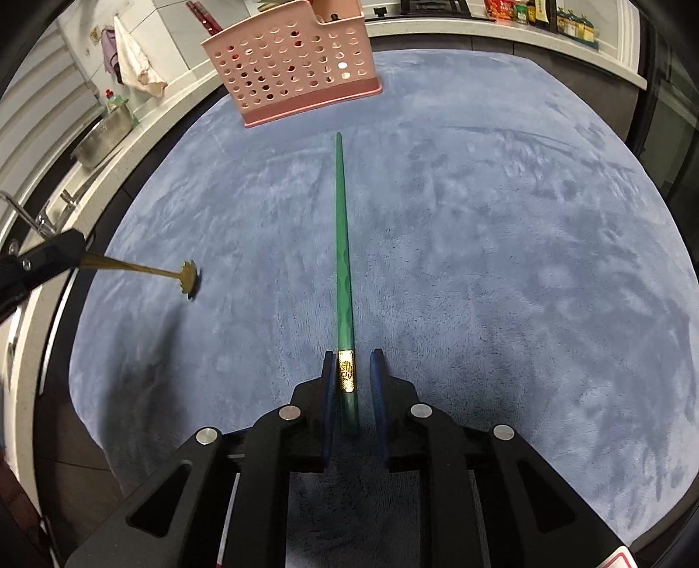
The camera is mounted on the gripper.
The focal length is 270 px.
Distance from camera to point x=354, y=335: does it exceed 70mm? yes
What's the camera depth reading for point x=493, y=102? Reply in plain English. The distance from the camera to point x=493, y=102 is 208mm.
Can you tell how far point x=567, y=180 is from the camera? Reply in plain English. In camera coordinates, point x=567, y=180 has a depth of 144mm.
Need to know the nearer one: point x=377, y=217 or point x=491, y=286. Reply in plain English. From the camera's viewpoint, the closer of point x=377, y=217 and point x=491, y=286 is point x=491, y=286.
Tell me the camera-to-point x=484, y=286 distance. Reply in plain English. In camera coordinates, point x=484, y=286 has a depth of 127mm.
